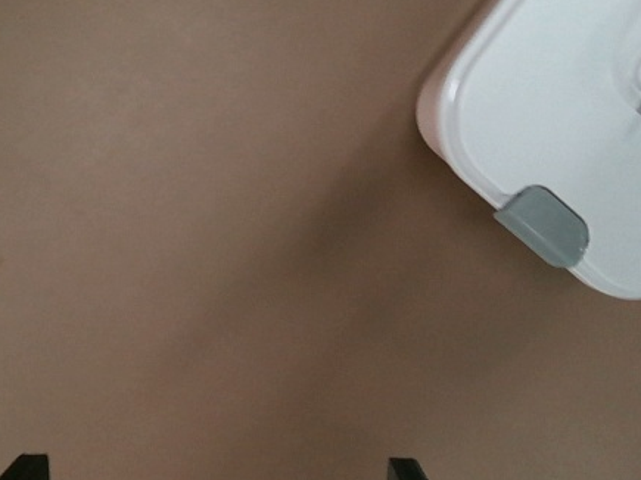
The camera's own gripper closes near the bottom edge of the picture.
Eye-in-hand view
Input: Give the horizontal offset in the image from the fingertips to the lid at pixel (573, 105).
Output: Right: 21.1 cm
Input: How far does the hand need to go straight ahead to be even with the lid at pixel (573, 105)?
Output: 20.8 cm
Input: Vertically, in the tool's frame, how far is it from the tool tip's line to the lid at pixel (573, 105)?
Output: Up: 14.0 cm
